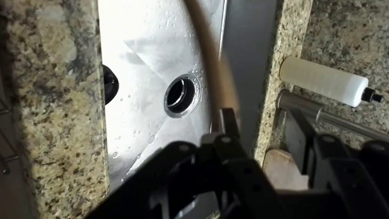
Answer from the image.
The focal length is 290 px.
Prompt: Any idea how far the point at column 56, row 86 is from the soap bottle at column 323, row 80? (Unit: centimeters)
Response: 50.2

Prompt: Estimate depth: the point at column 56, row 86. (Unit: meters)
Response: 0.320

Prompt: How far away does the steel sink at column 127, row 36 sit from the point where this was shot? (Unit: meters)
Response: 0.535

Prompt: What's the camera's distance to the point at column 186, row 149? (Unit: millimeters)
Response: 118

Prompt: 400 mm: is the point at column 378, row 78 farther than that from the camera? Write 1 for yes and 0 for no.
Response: 1

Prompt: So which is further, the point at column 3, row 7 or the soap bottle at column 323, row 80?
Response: soap bottle at column 323, row 80

